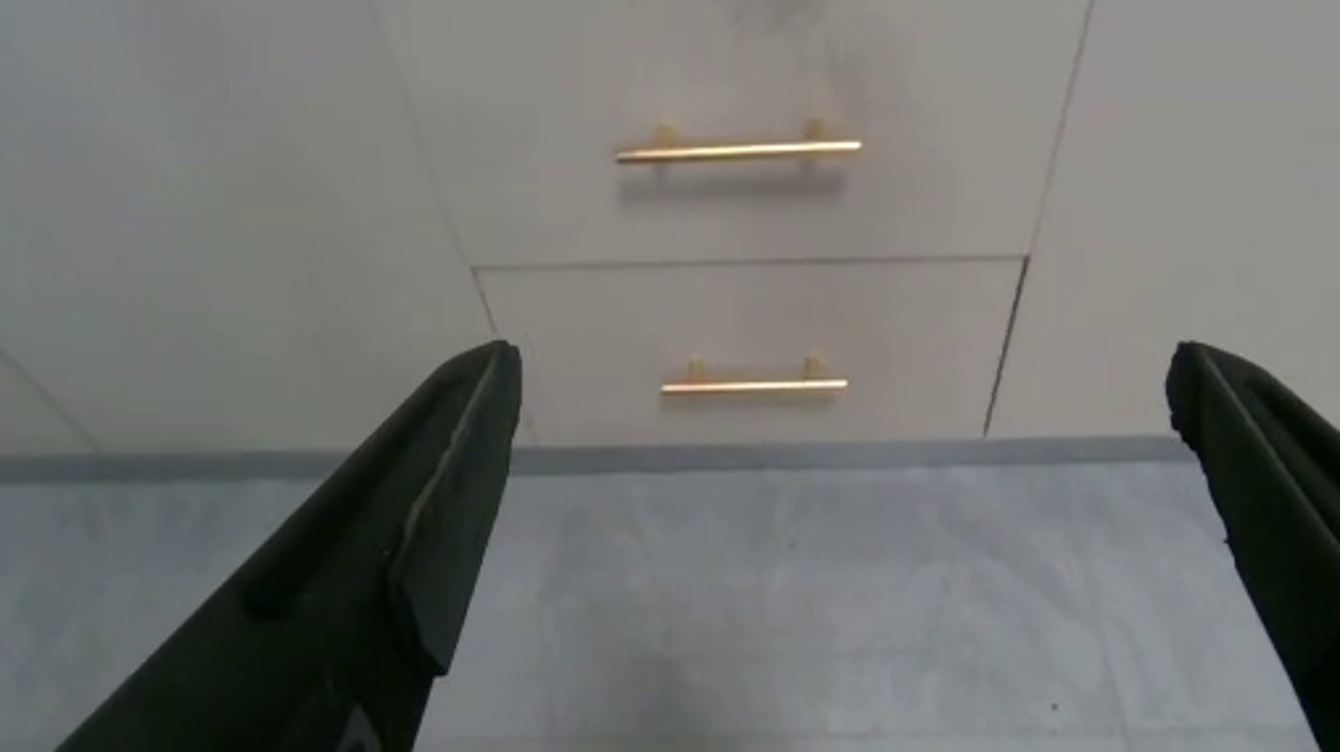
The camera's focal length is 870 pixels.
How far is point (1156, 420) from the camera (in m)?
0.769
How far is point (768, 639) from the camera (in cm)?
75.8
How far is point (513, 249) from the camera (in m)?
0.595
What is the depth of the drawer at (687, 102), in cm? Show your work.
Real size ≈ 38.7 cm
Opposite edges: (415, 108), (1064, 94)
Size in the image = √((1064 - 415)² + (108 - 94)²) = 649 px
Depth = focal length · real size / size in the image = 870 · 38.7 / 649 = 51.9 cm
